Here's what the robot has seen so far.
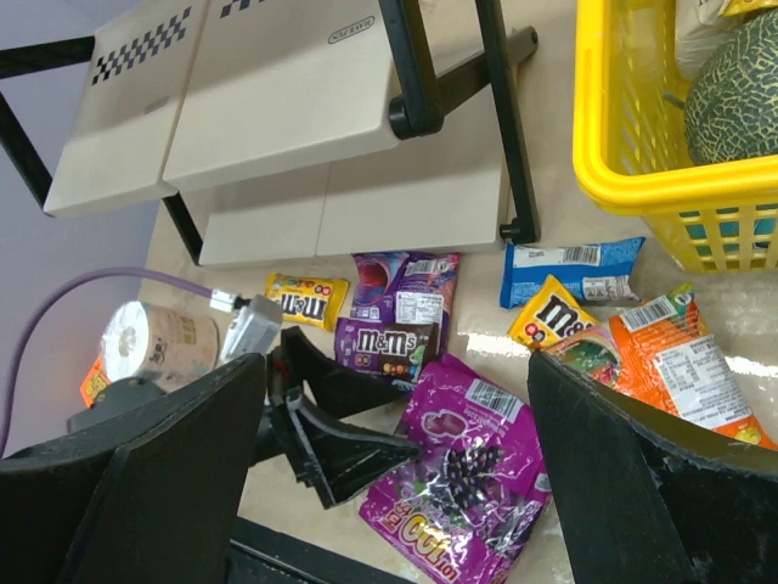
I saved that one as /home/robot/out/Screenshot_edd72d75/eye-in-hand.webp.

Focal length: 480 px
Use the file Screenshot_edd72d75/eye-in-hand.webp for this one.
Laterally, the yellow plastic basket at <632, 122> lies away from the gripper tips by 124 mm right.
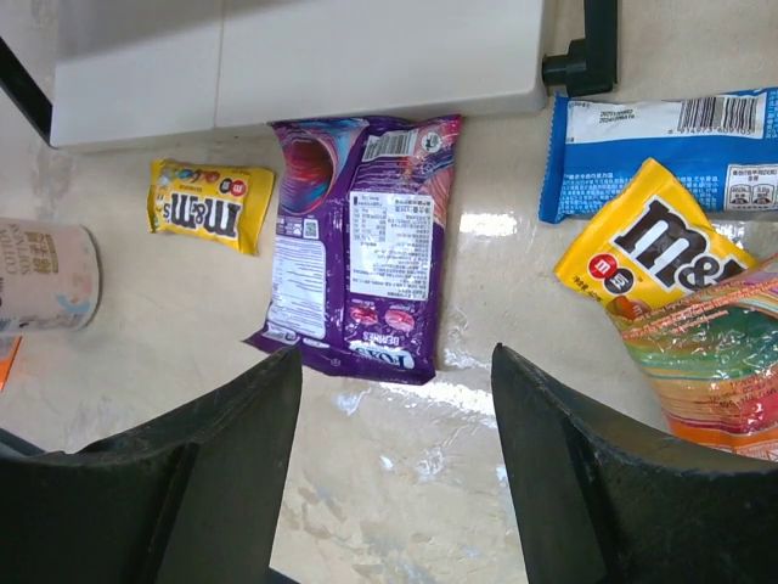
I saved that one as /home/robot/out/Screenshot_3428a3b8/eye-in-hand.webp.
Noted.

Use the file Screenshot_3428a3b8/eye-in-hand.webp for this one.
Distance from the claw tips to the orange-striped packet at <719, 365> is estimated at 121 mm.
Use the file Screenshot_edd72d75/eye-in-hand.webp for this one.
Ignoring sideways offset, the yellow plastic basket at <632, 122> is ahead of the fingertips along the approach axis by 149 mm.
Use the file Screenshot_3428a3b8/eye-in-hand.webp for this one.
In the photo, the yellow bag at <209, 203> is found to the left of the gripper.
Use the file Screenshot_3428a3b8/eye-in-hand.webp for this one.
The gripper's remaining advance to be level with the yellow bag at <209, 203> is 197 mm.
